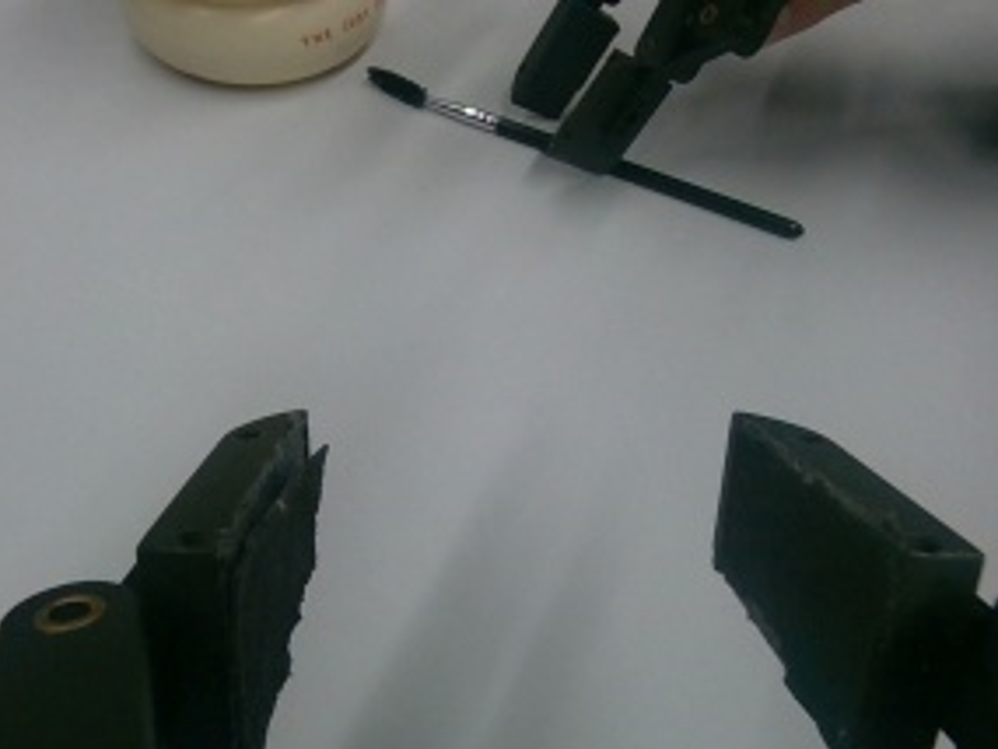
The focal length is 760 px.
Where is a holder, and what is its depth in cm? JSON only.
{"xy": [250, 33], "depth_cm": 26.4}
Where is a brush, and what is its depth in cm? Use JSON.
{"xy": [667, 183], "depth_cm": 26.6}
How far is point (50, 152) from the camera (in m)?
0.263
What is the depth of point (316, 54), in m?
0.275
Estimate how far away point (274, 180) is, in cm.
26.0
